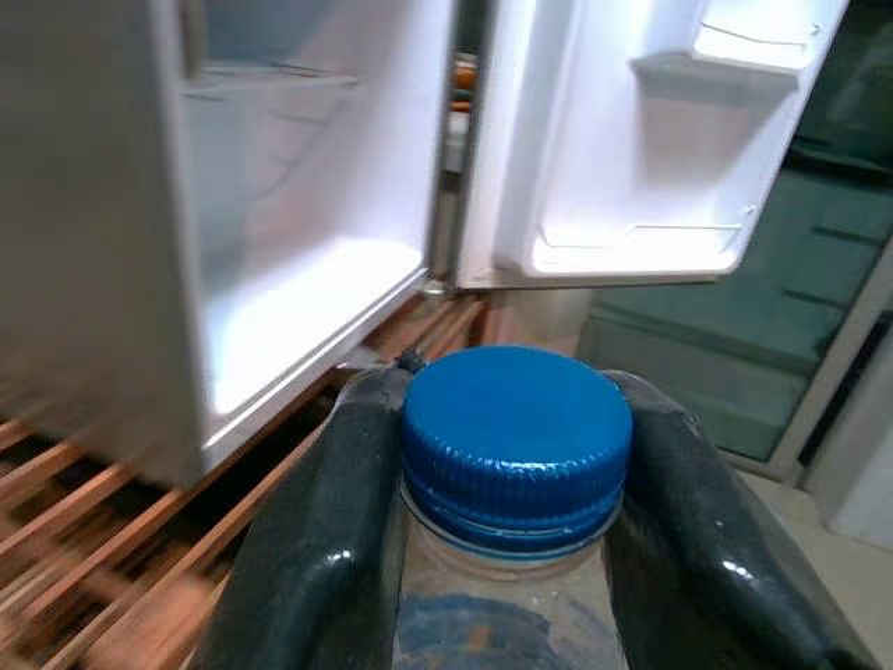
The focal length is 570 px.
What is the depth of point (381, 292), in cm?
55.4
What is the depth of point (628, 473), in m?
0.07
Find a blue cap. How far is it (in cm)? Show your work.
Pixel: (516, 432)
Opposite edges: (405, 449), (628, 449)
Size in pixels = 628 − 405 = 223 px
Actual size ≈ 2.7 cm
Depth = focal length × actual size / size in pixels = 570 × 2.7 / 223 = 6.9 cm
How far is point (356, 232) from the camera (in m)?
0.63
